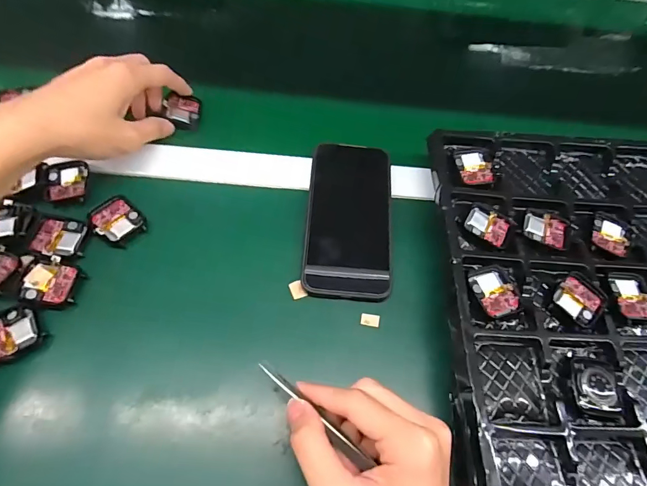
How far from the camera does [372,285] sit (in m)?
0.35

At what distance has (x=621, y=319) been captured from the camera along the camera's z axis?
320mm

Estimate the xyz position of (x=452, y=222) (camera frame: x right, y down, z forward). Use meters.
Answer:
(0.110, -0.018, 0.342)

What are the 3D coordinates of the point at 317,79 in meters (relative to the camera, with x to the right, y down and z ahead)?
(-0.014, -0.382, 0.943)

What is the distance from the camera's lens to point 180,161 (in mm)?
395

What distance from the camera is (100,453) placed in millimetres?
289

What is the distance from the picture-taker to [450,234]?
1.095 feet

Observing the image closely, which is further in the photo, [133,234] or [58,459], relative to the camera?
[133,234]

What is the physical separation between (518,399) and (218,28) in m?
0.83

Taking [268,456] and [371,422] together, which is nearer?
[371,422]

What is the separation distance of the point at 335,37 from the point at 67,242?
29.15 inches

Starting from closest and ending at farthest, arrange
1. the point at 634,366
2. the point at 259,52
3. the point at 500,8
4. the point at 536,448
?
1. the point at 536,448
2. the point at 634,366
3. the point at 500,8
4. the point at 259,52

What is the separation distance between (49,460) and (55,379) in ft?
0.17

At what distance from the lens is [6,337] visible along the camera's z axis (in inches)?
12.12

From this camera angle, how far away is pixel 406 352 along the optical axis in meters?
0.33

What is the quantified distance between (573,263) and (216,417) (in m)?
0.32

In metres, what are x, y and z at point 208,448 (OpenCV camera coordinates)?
(-0.082, 0.145, 0.293)

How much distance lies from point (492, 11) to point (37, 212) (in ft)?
2.71

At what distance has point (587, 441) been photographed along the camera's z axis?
0.28 meters

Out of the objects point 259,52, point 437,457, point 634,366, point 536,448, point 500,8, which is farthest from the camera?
point 259,52

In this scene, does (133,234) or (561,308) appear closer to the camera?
(561,308)

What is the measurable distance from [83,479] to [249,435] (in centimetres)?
11.2

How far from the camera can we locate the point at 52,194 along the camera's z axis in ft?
1.21
